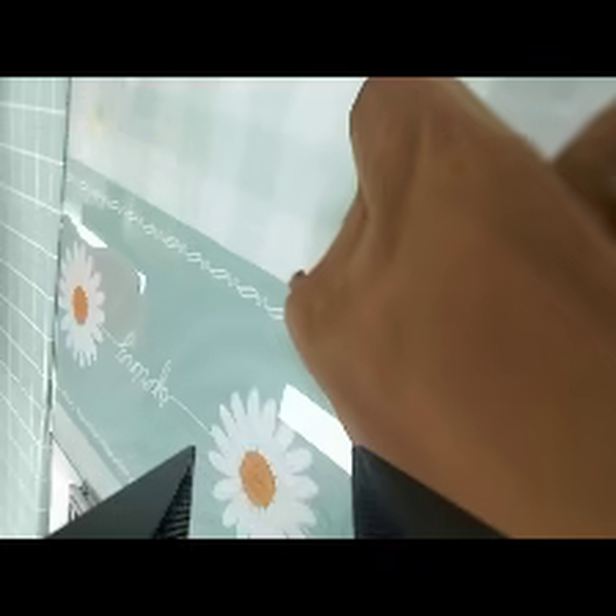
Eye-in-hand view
**For my depth test, please say which of the point at (229, 210) and the point at (111, 331) is the farther object.**
The point at (111, 331), by depth.

**what is distance of the point at (512, 408) to the camera**
The depth is 24.5 centimetres.

**Quick one: depth of the point at (108, 512)?**
Maybe 14.2 centimetres.

